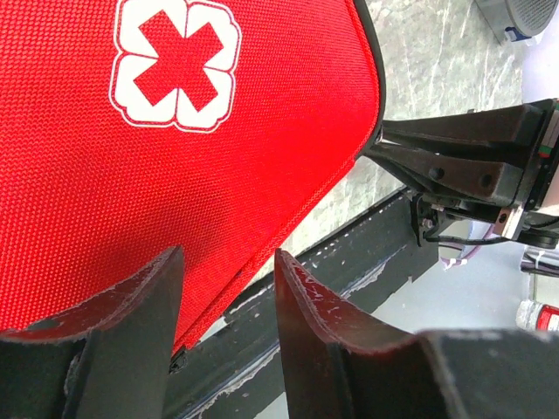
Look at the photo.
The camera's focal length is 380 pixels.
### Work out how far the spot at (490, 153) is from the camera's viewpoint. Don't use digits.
Twenty-three centimetres.

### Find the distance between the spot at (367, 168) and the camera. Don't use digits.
Forty-one centimetres.

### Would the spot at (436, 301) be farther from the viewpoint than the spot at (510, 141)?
Yes.

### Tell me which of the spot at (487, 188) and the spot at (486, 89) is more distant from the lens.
The spot at (486, 89).

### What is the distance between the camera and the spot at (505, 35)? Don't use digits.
Fifty-five centimetres.

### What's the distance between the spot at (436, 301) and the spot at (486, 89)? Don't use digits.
Thirty-one centimetres.

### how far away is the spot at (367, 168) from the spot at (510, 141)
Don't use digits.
Twenty centimetres.

